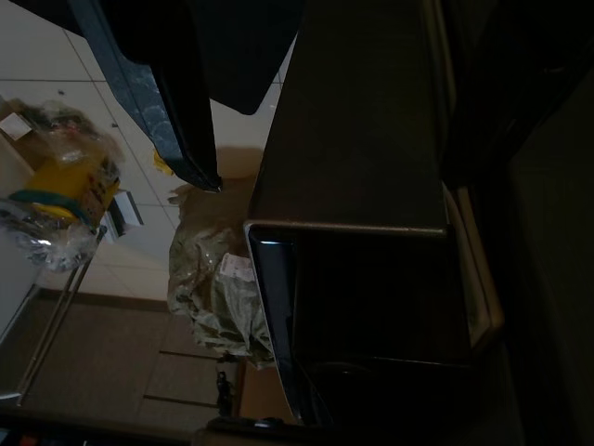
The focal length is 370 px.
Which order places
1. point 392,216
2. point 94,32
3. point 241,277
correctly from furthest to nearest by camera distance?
point 241,277, point 392,216, point 94,32

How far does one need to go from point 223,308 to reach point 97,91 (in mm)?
706

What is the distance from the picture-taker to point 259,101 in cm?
98.1

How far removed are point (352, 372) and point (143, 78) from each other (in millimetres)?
80

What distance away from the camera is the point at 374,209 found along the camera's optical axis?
9.2 cm

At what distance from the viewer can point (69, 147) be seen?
1.132 metres

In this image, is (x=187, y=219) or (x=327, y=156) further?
(x=187, y=219)

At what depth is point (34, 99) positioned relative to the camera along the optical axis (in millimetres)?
1090

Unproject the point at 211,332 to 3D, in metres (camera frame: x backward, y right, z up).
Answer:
(-1.089, -0.259, -0.312)

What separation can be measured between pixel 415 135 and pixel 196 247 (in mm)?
1003

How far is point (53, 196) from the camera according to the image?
3.565 ft

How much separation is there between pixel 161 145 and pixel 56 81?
120.5 centimetres

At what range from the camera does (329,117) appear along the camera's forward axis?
4.43 inches

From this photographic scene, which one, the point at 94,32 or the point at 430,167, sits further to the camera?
the point at 430,167

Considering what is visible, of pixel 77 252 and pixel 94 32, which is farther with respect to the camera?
pixel 77 252

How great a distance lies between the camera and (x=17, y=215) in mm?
1045

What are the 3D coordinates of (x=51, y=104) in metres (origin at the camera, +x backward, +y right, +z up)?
(-1.097, -0.741, 0.364)

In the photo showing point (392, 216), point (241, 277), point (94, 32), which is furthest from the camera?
point (241, 277)

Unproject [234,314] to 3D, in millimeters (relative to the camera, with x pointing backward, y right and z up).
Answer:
(-1069, -187, -255)

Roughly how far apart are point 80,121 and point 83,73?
0.596 feet

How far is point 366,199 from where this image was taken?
94 millimetres

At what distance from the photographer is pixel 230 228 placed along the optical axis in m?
1.021

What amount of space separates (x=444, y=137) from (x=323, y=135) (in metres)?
0.034
